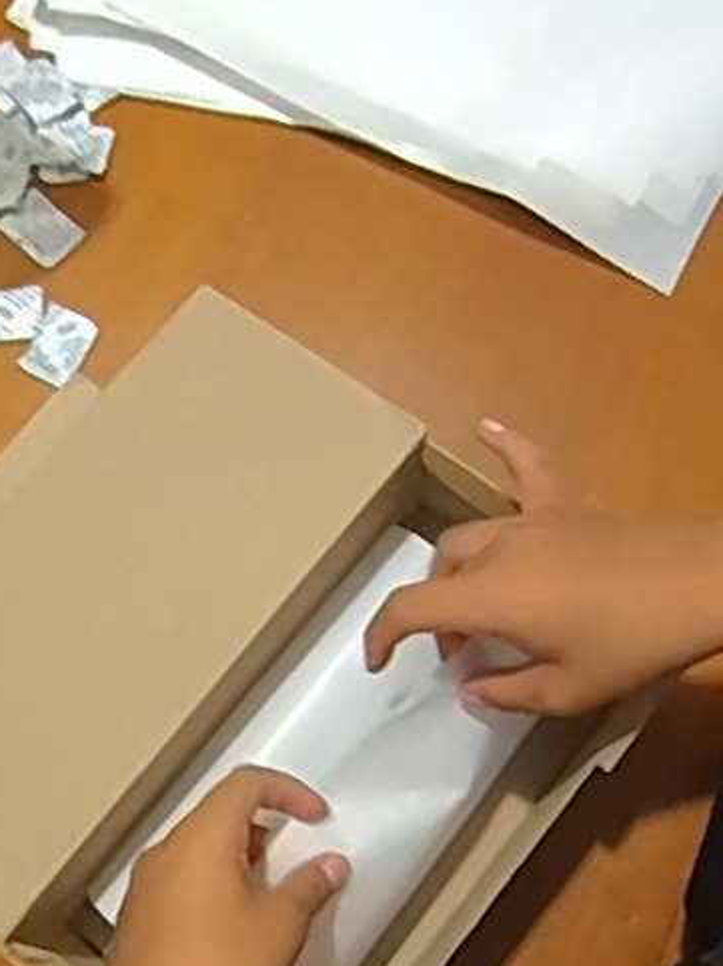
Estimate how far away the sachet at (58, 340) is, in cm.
59.0
